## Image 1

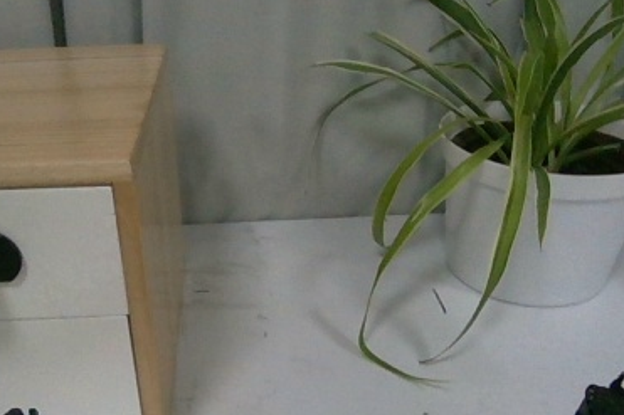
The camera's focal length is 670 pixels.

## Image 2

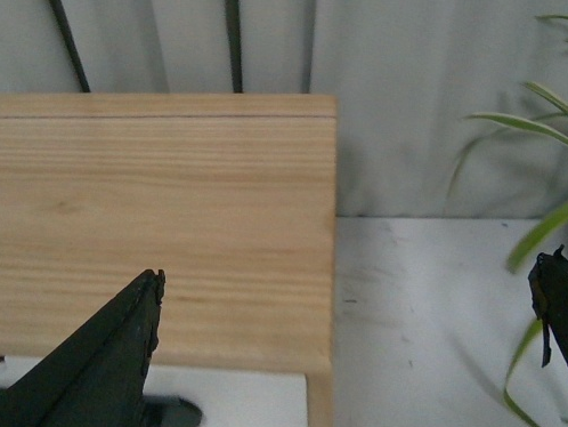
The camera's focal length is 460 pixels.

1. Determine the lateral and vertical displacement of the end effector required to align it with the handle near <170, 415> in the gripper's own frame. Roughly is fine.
66 millimeters to the left, 143 millimeters down
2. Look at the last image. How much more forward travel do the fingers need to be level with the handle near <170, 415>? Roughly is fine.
54 millimeters
